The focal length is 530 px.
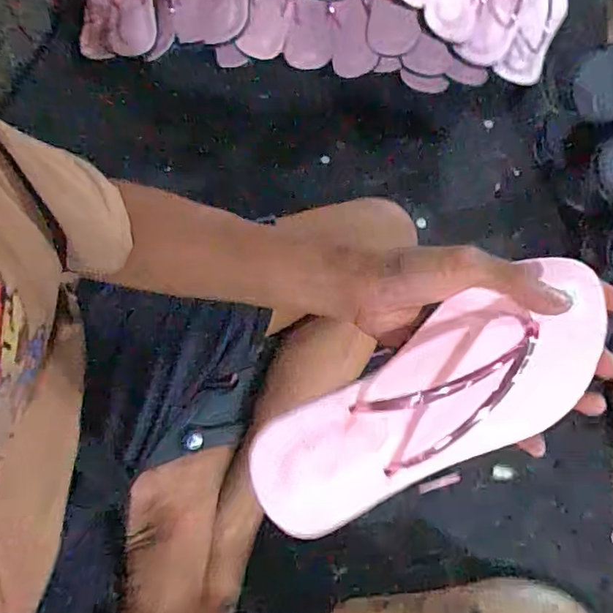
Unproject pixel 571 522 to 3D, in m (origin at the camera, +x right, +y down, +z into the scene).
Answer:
(0.262, 0.210, 0.545)

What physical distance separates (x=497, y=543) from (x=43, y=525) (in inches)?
15.90

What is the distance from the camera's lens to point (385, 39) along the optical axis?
2.249 ft

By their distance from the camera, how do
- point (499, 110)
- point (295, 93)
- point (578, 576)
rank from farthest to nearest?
point (295, 93), point (499, 110), point (578, 576)

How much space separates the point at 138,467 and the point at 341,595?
21.8 cm

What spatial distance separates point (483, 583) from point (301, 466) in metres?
0.287

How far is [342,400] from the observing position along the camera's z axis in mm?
346

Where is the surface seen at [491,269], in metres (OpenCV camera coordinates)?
(0.114, -0.024, 0.323)

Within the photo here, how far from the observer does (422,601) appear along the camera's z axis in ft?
1.635

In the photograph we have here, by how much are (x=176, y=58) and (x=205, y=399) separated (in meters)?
0.519

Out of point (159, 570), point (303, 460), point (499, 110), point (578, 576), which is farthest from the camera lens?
point (499, 110)

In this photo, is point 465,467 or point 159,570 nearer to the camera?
point 159,570

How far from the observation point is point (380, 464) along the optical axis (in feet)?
1.128

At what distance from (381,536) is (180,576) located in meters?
0.191

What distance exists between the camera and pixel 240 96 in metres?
0.771

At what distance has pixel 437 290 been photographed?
341mm

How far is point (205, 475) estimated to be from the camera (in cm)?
50.3

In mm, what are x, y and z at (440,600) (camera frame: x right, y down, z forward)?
(119, 257, 497)

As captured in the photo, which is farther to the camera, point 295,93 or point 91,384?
point 295,93

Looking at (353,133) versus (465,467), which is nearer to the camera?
(465,467)

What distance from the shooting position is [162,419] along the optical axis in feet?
1.631

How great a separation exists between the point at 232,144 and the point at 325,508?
0.609 metres

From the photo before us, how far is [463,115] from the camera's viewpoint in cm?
70.4
